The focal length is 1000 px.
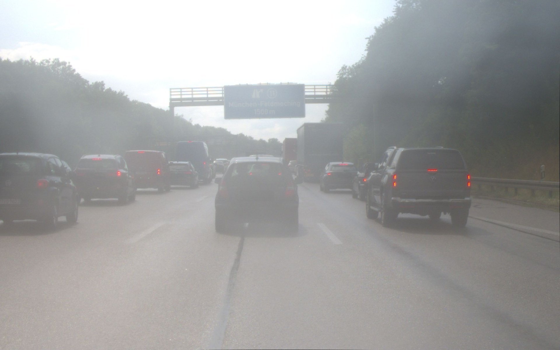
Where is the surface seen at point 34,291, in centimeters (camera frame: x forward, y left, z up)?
(1127, 275, -134)

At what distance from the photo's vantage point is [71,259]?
15.2m

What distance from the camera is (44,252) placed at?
1611cm

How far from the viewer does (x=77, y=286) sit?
11.8m

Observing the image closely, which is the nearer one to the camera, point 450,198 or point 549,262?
point 549,262

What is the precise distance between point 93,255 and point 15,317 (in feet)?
20.0

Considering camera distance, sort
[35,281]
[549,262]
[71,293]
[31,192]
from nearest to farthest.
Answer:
[71,293] → [35,281] → [549,262] → [31,192]

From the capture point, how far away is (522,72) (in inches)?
2138

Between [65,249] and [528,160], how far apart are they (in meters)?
39.5

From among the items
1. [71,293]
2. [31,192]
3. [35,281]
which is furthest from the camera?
[31,192]

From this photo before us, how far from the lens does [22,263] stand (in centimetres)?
1451

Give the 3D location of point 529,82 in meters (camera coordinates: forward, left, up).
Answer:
(53.02, -13.34, 4.68)

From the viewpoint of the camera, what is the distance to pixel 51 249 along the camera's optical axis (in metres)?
16.6

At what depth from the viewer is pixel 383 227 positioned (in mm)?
22251

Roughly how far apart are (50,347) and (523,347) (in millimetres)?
3823

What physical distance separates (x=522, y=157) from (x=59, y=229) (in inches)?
1460

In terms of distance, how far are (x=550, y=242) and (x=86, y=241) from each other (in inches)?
334

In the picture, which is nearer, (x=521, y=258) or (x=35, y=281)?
(x=35, y=281)

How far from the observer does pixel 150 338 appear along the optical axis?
8.47m

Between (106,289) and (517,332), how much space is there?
511 cm

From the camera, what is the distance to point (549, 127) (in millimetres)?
53303

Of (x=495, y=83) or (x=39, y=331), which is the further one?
(x=495, y=83)

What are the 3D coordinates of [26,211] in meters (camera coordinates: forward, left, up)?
(20.43, 5.13, -0.81)
